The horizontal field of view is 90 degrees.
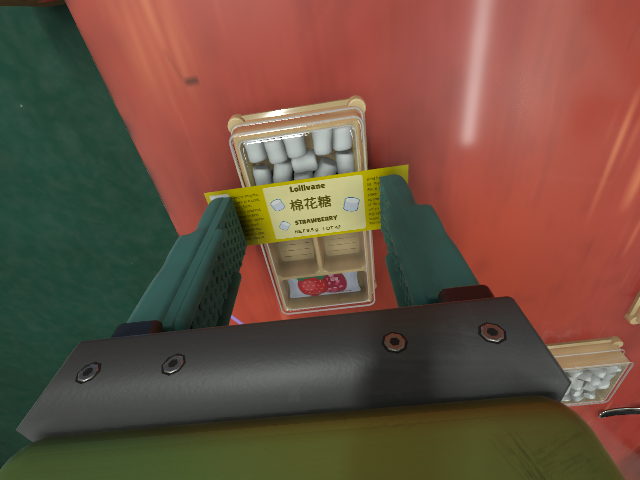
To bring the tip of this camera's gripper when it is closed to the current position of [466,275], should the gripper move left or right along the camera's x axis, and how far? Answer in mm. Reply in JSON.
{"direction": "right", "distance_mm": 44}

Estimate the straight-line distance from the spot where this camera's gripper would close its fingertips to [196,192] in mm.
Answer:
64

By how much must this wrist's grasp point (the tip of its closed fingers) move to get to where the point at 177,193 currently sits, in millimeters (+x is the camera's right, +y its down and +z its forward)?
(-70, -12, 17)

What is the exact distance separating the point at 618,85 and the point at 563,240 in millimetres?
85

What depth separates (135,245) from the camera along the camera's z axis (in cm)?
111.1

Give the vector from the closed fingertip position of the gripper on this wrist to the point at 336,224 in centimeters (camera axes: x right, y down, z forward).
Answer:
(1.3, 0.5, 0.6)

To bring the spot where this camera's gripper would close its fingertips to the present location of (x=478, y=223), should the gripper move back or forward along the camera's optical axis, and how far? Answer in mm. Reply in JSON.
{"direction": "forward", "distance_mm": 31}

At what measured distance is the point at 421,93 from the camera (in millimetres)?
144

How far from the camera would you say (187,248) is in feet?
0.38

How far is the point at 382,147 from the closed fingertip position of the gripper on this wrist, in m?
0.05

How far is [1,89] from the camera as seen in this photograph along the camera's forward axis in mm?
822

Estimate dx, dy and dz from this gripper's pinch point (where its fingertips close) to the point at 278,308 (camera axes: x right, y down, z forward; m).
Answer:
(-0.023, 0.060, 0.069)

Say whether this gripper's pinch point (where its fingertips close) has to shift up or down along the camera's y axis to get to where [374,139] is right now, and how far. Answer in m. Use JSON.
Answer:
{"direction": "up", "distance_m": 0.035}

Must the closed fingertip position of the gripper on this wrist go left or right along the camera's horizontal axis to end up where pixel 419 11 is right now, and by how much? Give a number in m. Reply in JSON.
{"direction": "right", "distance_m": 0.044}

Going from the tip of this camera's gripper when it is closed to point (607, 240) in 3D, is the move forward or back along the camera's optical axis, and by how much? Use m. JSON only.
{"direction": "forward", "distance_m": 0.039}

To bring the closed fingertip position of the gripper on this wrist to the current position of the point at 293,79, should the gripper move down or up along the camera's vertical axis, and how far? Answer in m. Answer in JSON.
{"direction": "up", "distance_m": 0.057}

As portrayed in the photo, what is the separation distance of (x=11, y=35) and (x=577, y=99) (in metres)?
1.12

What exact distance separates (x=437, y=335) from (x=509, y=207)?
14.8 centimetres

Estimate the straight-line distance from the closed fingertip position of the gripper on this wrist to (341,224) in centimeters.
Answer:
1.8

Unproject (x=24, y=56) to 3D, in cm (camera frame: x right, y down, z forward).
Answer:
(-71.7, -44.5, 78.1)
